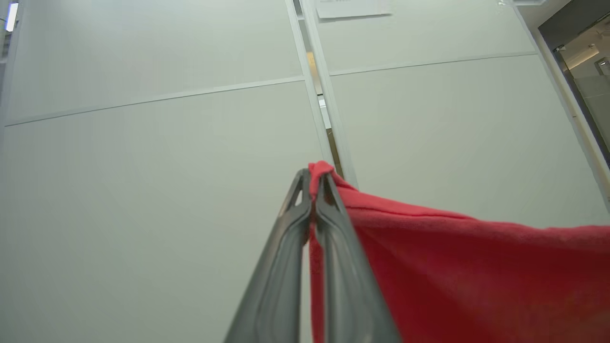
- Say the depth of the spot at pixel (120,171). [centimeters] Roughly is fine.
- 68 cm
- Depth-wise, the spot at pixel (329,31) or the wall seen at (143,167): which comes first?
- the wall seen at (143,167)
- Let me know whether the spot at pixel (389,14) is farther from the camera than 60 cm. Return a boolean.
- true
